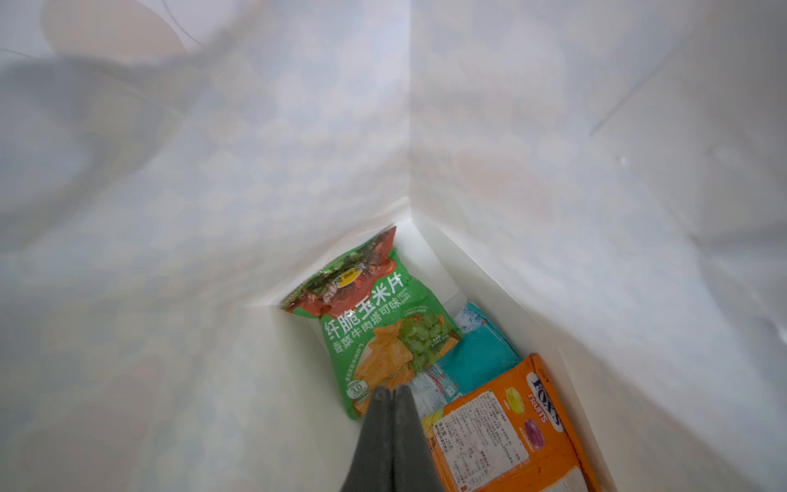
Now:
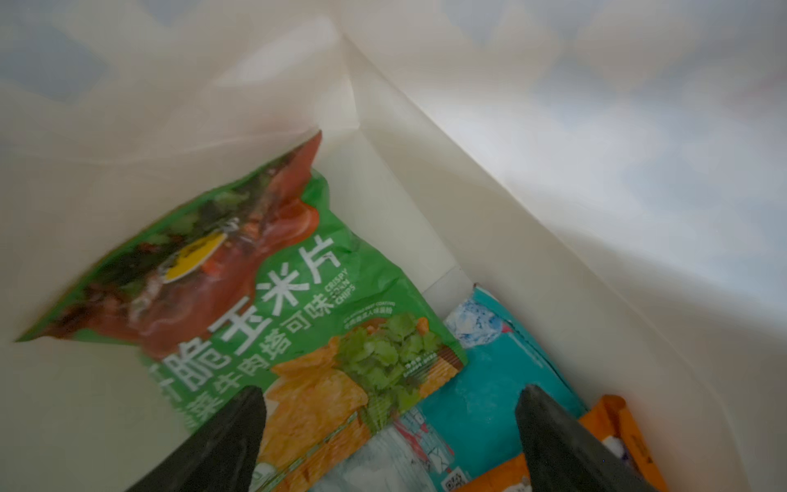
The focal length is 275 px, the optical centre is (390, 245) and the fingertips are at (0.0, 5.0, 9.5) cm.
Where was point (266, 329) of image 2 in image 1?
[373, 311]
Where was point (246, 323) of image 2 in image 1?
[366, 307]
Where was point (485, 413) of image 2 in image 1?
[472, 364]
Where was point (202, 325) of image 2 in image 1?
[353, 304]
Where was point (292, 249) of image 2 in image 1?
[385, 277]
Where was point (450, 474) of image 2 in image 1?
[456, 396]
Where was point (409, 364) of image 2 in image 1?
[434, 339]
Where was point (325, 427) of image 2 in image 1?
[391, 369]
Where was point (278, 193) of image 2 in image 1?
[381, 253]
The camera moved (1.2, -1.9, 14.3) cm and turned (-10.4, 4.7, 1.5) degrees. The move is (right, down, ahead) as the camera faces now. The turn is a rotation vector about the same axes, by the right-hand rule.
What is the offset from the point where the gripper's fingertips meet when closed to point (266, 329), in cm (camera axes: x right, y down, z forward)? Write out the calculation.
Same point in image 1: (373, 311)
Lens distortion: small
Corrected for the turn = (373, 311) rotated by (10.4, -4.7, -1.5) degrees = (352, 261)
Disparity in x = 352 − 266 = 86 px
Pixels from centre = 352 − 390 = -38 px
Depth = (focal length × move right − pixels from centre × move ahead) ÷ disparity = (275 × 1.2 − (-38) × 14.3) ÷ 86 = (330 − (-543.4)) ÷ 86 = 873.4 ÷ 86 = 10.2 cm
Right of the camera ≈ -4.6 cm
Down from the camera ≈ 2.9 cm
Offset = (right, down, depth) − fingertips = (-4.6, 2.9, 10.2) − (0.0, 5.0, 9.5) = (-4.6, -2.1, 0.7) cm
If I closed now, would that point be between the fingertips? no
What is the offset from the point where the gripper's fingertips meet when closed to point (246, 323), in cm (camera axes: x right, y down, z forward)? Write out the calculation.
Same point in image 1: (366, 307)
Lens distortion: small
Corrected for the turn = (366, 307) rotated by (10.4, -4.7, -1.5) degrees = (345, 257)
Disparity in x = 345 − 246 = 99 px
Pixels from centre = 345 − 390 = -45 px
Depth = (focal length × move right − pixels from centre × move ahead) ÷ disparity = (275 × 1.2 − (-45) × 14.3) ÷ 99 = (330 − (-643.5)) ÷ 99 = 973.5 ÷ 99 = 9.8 cm
Right of the camera ≈ -5.2 cm
Down from the camera ≈ 2.6 cm
Offset = (right, down, depth) − fingertips = (-5.2, 2.6, 9.8) − (0.0, 5.0, 9.5) = (-5.2, -2.4, 0.3) cm
If I closed now, would that point be between the fingertips? no
